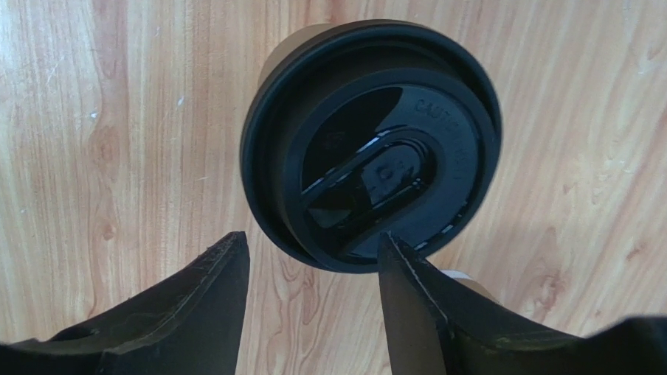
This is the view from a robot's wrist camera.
<question>Distance of the point at (122, 107) from the lens? Report lengths in centimetres. Tell me briefly.</question>
<answer>It's about 22 centimeters away.</answer>
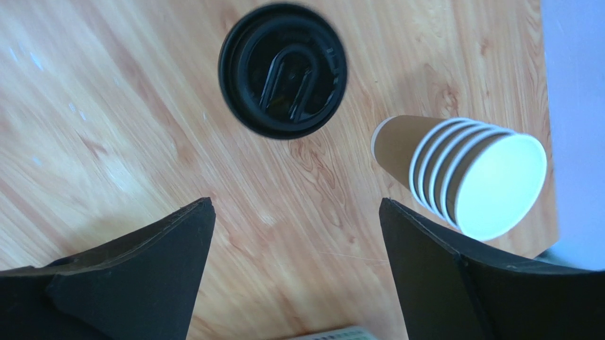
<question>Distance of the point at (39, 45) from the lens? Report lengths in centimetres. Tell me briefly.</question>
<answer>It's about 23 centimeters away.</answer>
